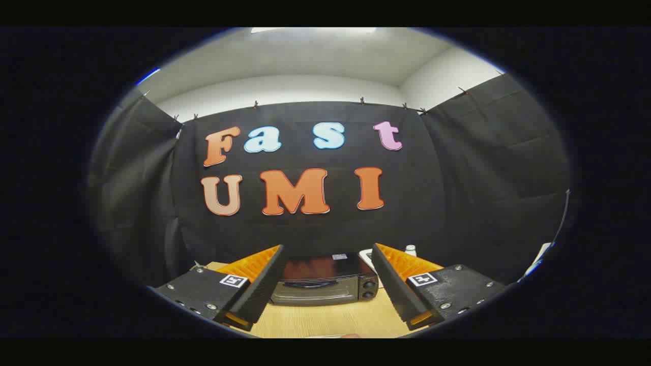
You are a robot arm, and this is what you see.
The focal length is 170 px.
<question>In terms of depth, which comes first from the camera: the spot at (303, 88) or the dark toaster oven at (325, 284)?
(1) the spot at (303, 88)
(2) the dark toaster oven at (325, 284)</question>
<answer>2</answer>
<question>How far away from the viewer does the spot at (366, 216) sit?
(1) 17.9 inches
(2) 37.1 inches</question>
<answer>2</answer>
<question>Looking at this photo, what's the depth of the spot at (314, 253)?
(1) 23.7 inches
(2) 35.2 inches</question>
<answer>2</answer>
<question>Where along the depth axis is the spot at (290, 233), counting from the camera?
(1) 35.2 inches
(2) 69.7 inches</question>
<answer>1</answer>
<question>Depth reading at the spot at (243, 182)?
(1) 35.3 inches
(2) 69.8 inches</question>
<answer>1</answer>
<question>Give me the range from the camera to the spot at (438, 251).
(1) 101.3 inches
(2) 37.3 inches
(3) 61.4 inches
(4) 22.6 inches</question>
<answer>2</answer>
